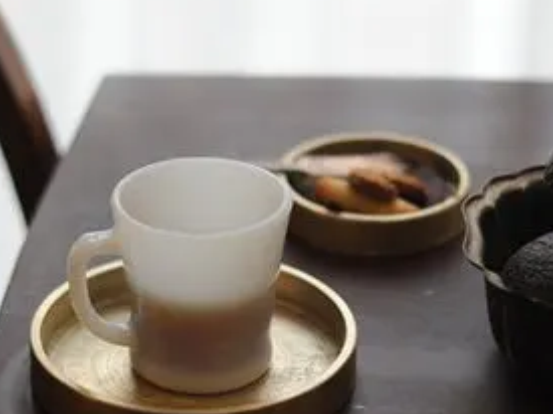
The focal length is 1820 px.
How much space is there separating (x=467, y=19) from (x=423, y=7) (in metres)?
0.04

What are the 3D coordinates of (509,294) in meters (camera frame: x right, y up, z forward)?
(0.11, -0.04, 0.88)

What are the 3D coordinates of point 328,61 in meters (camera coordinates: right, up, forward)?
(0.05, 0.13, 1.61)

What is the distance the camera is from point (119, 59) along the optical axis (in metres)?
1.61

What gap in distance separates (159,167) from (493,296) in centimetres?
18

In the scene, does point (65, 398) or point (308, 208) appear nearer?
point (65, 398)

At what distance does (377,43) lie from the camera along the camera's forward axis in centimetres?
161

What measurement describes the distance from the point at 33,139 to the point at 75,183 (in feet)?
0.37

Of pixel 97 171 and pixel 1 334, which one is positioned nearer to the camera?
pixel 1 334

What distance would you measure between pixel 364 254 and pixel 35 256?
19cm

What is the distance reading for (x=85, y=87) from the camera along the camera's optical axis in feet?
5.34

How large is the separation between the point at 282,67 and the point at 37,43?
218mm

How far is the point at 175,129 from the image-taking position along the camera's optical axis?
118 cm

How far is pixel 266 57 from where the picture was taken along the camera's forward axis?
5.29 feet

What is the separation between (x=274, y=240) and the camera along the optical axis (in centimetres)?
88

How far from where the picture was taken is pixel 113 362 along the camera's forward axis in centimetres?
92

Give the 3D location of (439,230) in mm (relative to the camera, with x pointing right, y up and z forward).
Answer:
(94, -13, 1047)

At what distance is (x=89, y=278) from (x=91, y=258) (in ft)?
0.15

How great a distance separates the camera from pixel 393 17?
160 centimetres

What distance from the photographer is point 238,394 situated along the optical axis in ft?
2.91
